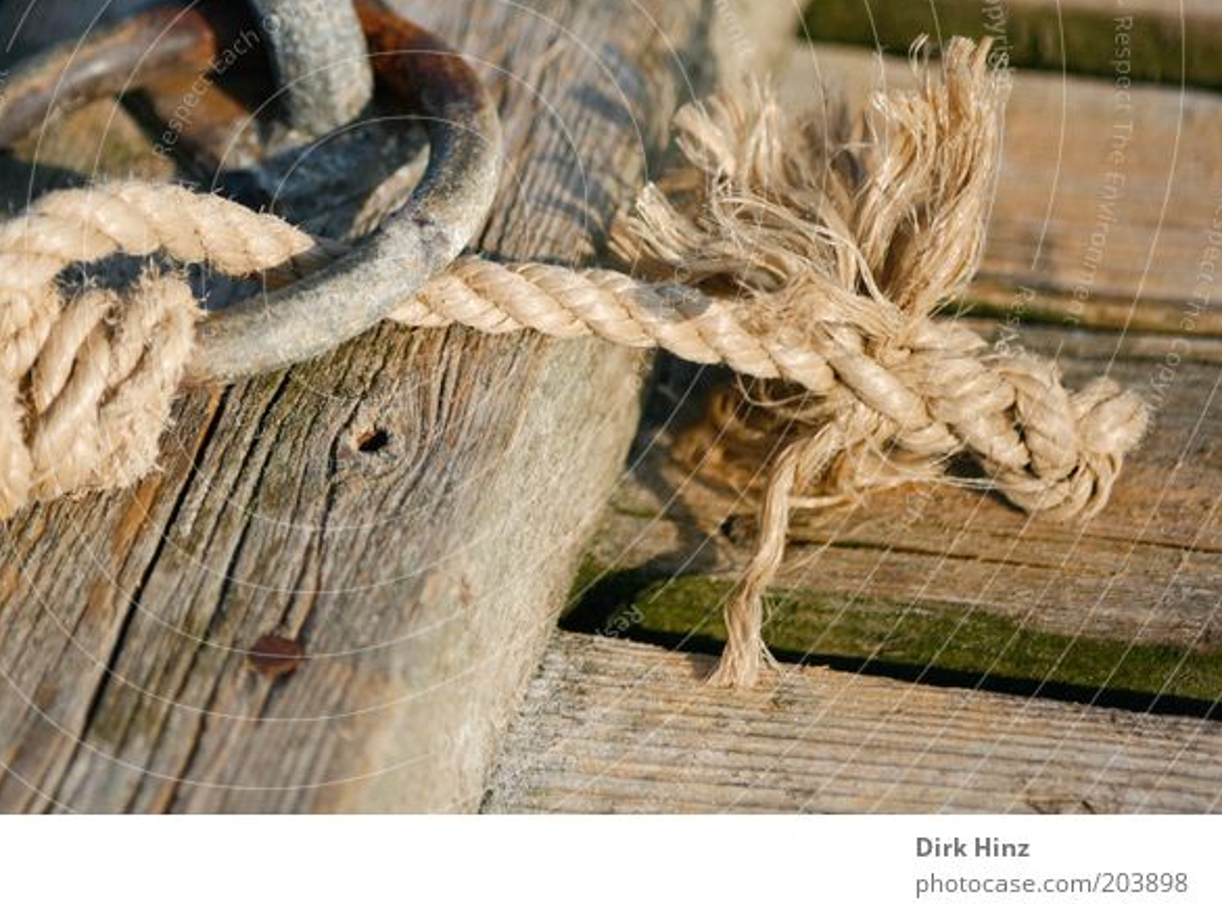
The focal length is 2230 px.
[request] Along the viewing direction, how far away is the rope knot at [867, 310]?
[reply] 16.7in
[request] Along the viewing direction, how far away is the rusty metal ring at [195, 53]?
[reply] 17.9in
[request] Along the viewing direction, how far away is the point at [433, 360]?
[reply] 16.6in
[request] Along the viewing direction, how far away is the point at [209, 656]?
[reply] 15.2in
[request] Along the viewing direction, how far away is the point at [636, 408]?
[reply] 17.7in
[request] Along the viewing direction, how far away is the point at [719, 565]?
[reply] 17.0in
